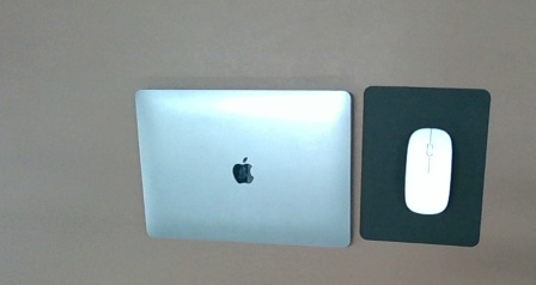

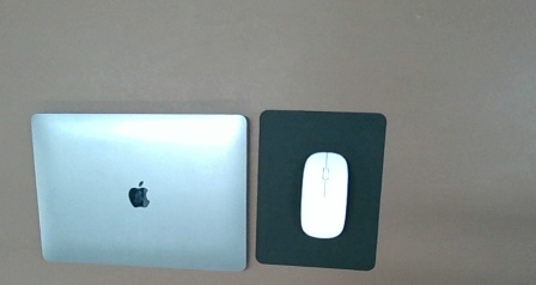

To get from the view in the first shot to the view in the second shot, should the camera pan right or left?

Right

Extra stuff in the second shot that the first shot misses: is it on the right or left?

Right

